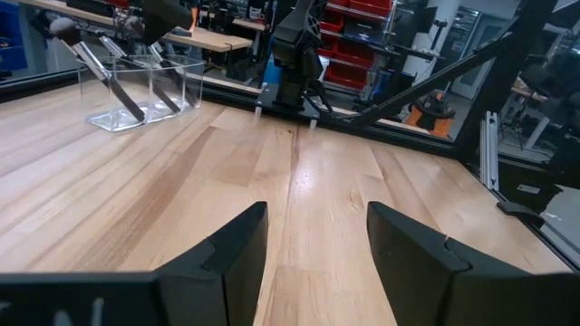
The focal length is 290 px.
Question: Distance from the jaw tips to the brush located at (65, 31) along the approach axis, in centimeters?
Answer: 25.8 cm

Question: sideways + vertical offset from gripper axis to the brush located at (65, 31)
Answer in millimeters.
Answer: left by 264 mm and up by 86 mm

